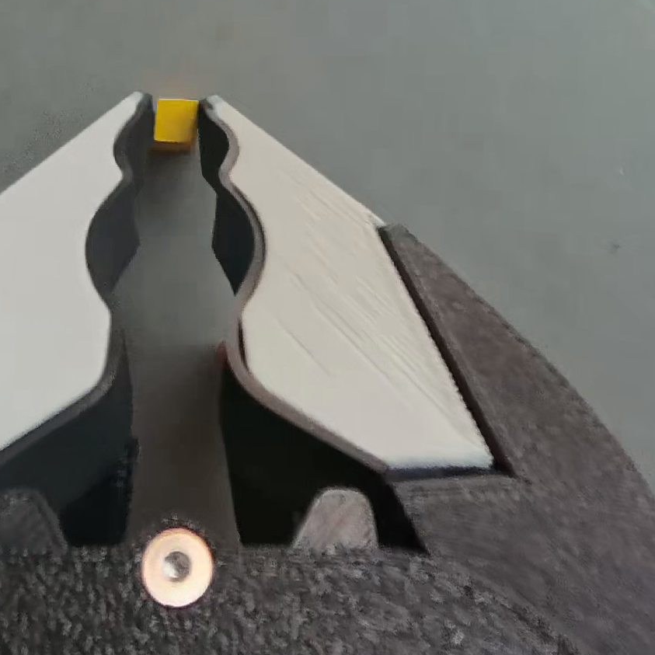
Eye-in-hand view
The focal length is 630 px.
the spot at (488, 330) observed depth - 88 millimetres
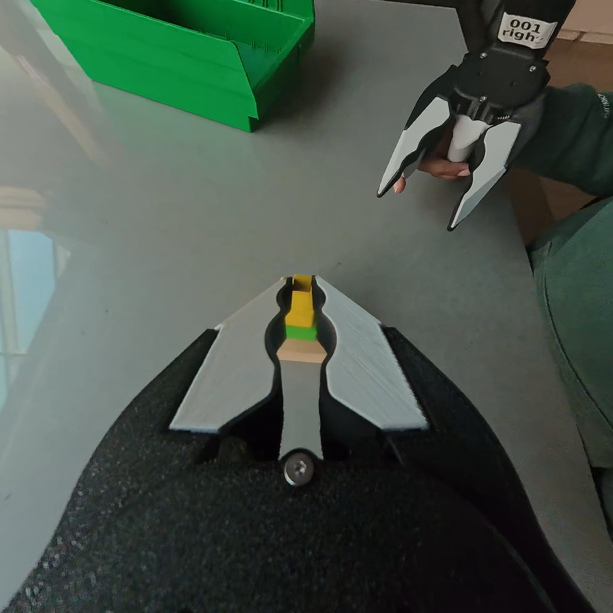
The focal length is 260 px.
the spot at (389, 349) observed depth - 87 millimetres
